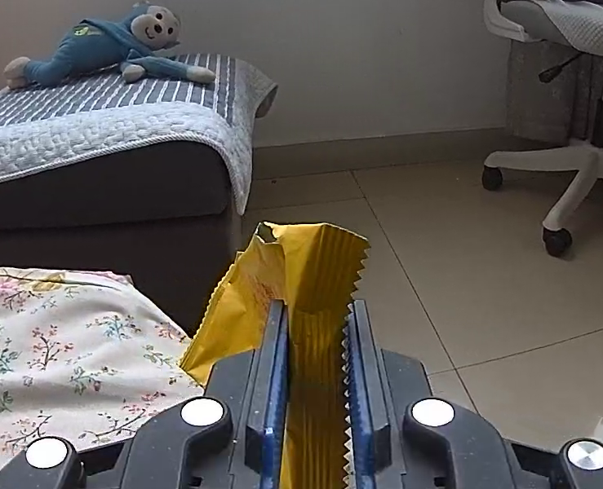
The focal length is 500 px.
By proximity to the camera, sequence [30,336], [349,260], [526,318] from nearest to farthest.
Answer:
[349,260] < [30,336] < [526,318]

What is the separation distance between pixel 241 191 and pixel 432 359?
15.38 inches

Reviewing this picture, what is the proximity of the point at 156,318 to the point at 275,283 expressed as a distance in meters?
0.430

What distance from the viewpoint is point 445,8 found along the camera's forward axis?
3.832 ft

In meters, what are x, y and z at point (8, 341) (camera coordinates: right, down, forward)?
(-0.294, 0.104, 0.441)

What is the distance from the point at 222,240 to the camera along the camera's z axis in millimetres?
718

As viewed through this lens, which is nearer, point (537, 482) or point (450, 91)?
point (537, 482)

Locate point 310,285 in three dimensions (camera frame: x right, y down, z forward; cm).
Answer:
(0.2, 0.9, 11.0)

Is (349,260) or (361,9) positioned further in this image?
(361,9)

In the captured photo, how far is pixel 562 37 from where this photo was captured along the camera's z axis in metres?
0.772

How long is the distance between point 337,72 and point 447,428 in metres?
1.251

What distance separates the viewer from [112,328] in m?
0.471

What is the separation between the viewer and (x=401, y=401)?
0.282 ft

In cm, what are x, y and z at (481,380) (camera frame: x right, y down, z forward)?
(27.2, 21.2, 71.8)

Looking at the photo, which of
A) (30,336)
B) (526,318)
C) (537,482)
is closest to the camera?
(537,482)

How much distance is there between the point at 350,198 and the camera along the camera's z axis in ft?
4.028

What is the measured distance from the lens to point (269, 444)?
7.7cm

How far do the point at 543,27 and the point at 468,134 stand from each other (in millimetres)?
540

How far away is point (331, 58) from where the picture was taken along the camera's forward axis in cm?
121.2

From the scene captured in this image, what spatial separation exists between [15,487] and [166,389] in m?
0.368

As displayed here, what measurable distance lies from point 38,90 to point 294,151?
2.267 feet

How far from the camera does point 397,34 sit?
1195 millimetres

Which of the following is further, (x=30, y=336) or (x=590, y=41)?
(x=590, y=41)
